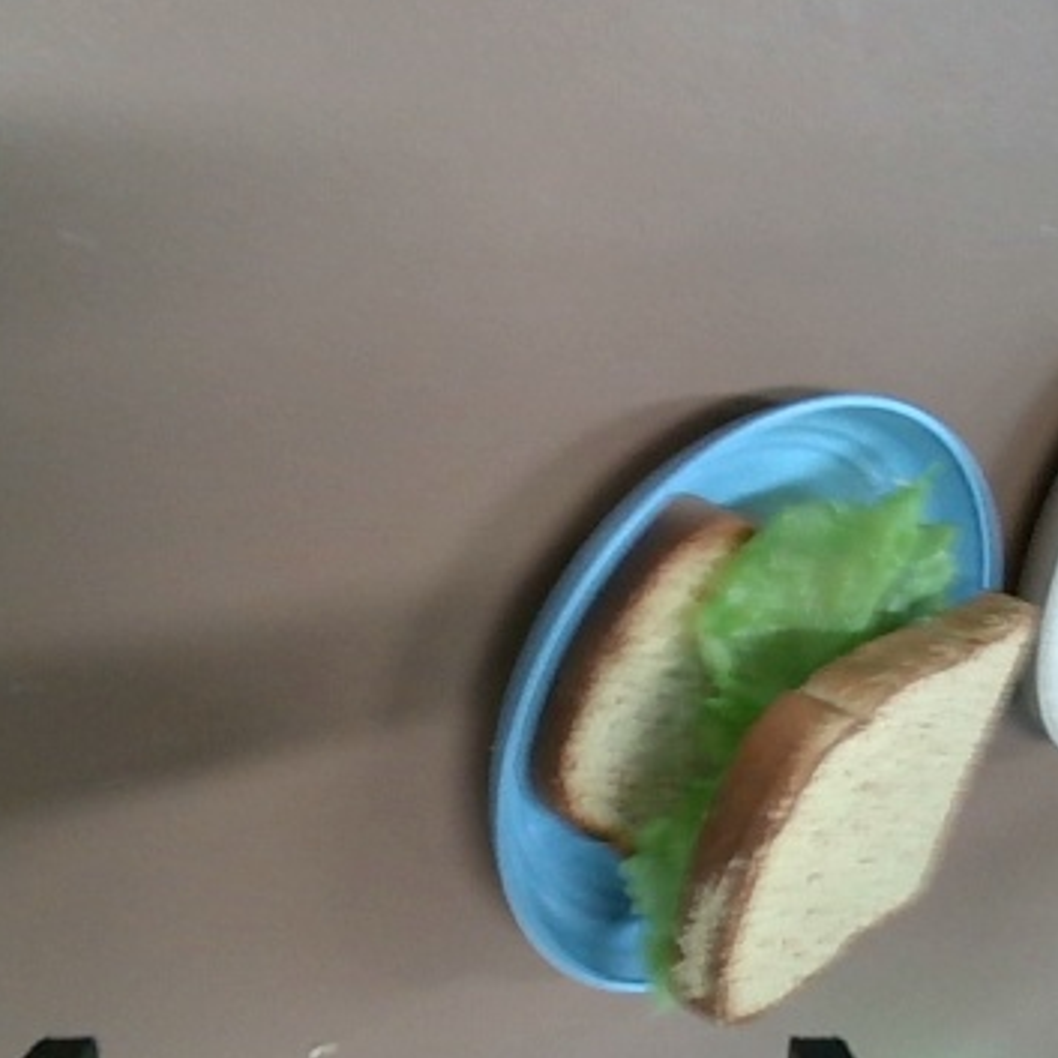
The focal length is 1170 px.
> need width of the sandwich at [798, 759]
13.2 centimetres
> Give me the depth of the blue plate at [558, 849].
34.9 centimetres
